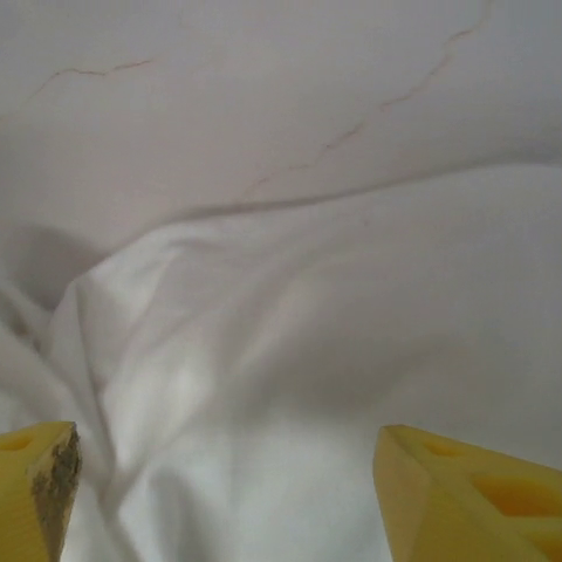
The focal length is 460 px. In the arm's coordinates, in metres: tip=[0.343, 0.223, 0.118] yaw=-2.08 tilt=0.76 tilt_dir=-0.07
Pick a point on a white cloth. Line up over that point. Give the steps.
White cloth: pixel (162, 344)
Where the gripper would land: (321, 412)
Gap right in the image ~ -0.049 m
Gap up in the image ~ 0.025 m
Image right, in the arm's axes = (cos(yaw), sin(yaw)) = (cos(-2.08), sin(-2.08)) = (-0.487, -0.873)
Image up, in the arm's axes = (-sin(yaw), cos(yaw)) = (0.873, -0.487)
Move = gap right * image right + gap up * image up = -0.049 * (-0.487, -0.873) + 0.025 * (0.873, -0.487) = (0.046, 0.031) m
Goal = tip + move = (0.343, 0.223) + (0.046, 0.031) = (0.389, 0.254) m
Length of the move = sqrt(0.046**2 + 0.031**2) = 0.055 m
Lined up already (within 0.02 m)? 0.055 >= 0.02, so no
